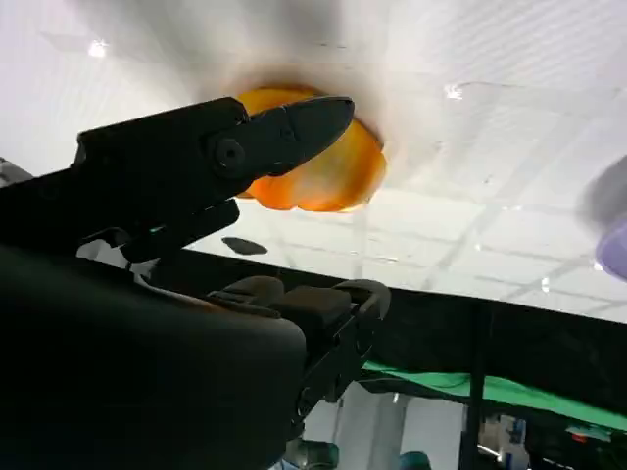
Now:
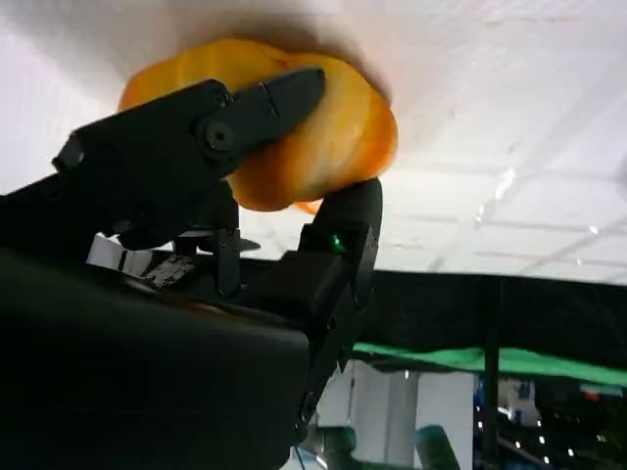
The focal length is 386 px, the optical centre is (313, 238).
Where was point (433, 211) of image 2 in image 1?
[424, 231]
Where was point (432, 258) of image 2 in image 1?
[424, 277]
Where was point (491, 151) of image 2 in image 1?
[471, 181]
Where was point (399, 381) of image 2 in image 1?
[387, 404]
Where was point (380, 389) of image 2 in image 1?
[368, 410]
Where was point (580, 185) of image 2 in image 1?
[547, 217]
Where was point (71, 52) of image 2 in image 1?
[142, 73]
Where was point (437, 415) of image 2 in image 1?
[422, 443]
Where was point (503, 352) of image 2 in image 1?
[488, 379]
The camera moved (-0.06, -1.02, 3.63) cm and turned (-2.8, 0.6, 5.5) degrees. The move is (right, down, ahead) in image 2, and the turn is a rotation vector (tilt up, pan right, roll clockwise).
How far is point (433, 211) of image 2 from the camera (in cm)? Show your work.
Match in image 1: (424, 231)
Lens distortion: small
Without the rotation = (424, 231) rotated by (2.8, -0.6, -5.5) degrees = (418, 202)
Parallax in x = 418 - 433 = -15 px
Pixels from centre = 418 - 313 = 105 px
Depth = (focal length * move right - pixels from centre * move ahead) / parallax = (386 * (-0.06) - 105 * 3.63) / (-15) = (-23.16 - 381.15) / (-15) = -404.31 / (-15) = 27.0 cm
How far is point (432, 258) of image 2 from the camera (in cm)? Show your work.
Match in image 1: (424, 277)
Lens distortion: small
Without the rotation = (424, 277) rotated by (2.8, -0.6, -5.5) degrees = (422, 247)
Parallax in y = 247 - 258 = -11 px
Pixels from centre = 247 - 238 = 9 px
Depth = (focal length * move down - pixels from centre * move ahead) / parallax = (386 * (-1.02) - 9 * 3.63) / (-11) = (-393.72 - 32.67) / (-11) = -426.39 / (-11) = 38.8 cm
